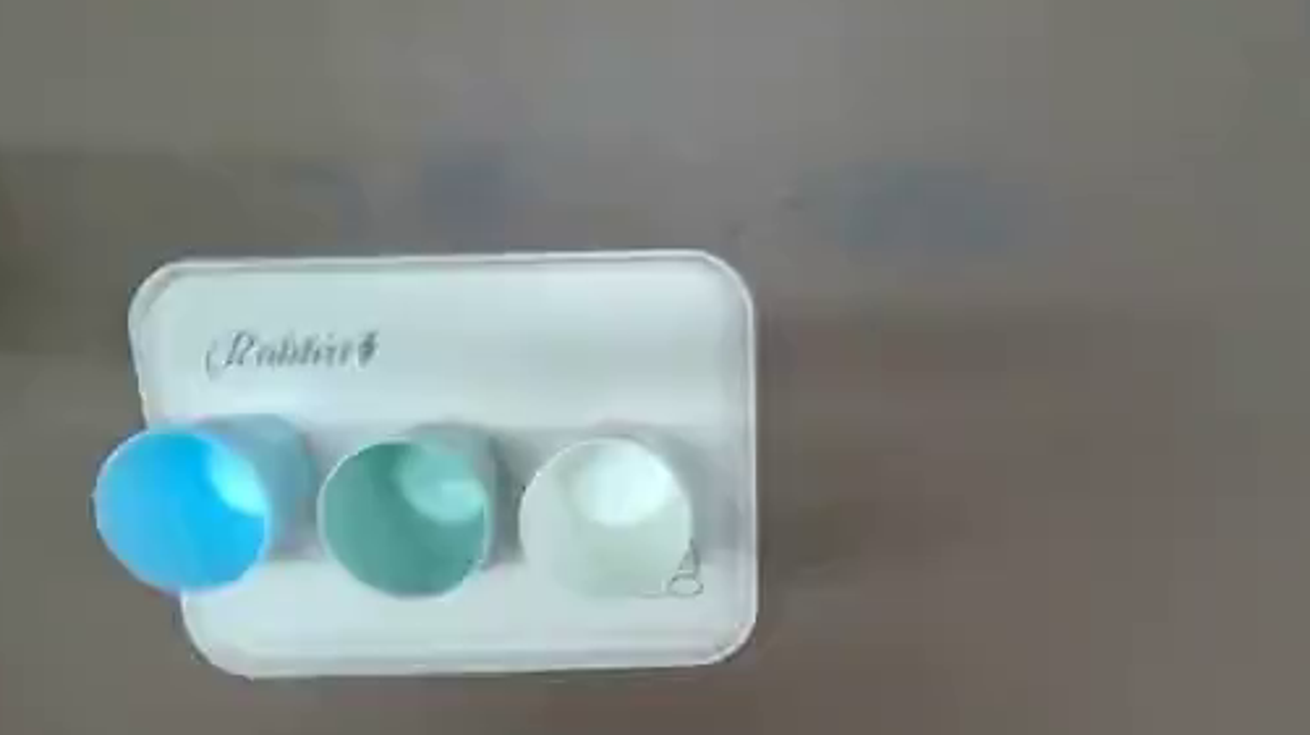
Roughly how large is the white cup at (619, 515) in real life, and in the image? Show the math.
Real size ~ 8.9 cm
Endpoints: (521, 515), (691, 515)
Size in pixels = 691 - 521 = 170 px
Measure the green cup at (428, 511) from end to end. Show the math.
Real size ~ 8.3 cm
Endpoints: (320, 511), (495, 511)
Size in pixels = 495 - 320 = 175 px
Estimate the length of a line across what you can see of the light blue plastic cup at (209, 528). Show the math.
Real size ~ 7.4 cm
Endpoints: (195, 424), (217, 585)
Size in pixels = sqrt((217 - 195)**2 + (585 - 424)**2) = 162 px
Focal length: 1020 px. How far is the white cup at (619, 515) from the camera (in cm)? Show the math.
Distance = focal length * real size / size in pixels = 1020 * 8.9 / 170 = 53.4 cm
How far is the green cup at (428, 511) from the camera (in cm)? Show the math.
Distance = focal length * real size / size in pixels = 1020 * 8.3 / 175 = 48.4 cm
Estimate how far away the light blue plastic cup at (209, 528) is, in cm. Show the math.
Distance = focal length * real size / size in pixels = 1020 * 7.4 / 162 = 46.6 cm
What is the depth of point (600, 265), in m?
0.50
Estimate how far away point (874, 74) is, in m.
0.48
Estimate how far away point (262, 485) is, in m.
0.46
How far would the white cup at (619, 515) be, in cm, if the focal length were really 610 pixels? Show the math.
Distance = focal length * real size / size in pixels = 610 * 8.9 / 170 = 31.9 cm
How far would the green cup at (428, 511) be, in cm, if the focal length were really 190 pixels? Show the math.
Distance = focal length * real size / size in pixels = 190 * 8.3 / 175 = 9.0 cm
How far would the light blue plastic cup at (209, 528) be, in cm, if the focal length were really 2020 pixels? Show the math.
Distance = focal length * real size / size in pixels = 2020 * 7.4 / 162 = 92.3 cm
